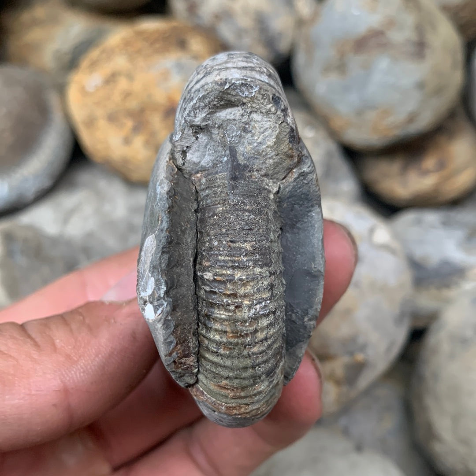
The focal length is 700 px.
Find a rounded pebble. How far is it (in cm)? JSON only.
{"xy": [364, 309], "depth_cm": 24.5}
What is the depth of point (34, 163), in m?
0.308
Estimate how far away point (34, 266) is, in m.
0.272
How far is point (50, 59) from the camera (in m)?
0.328
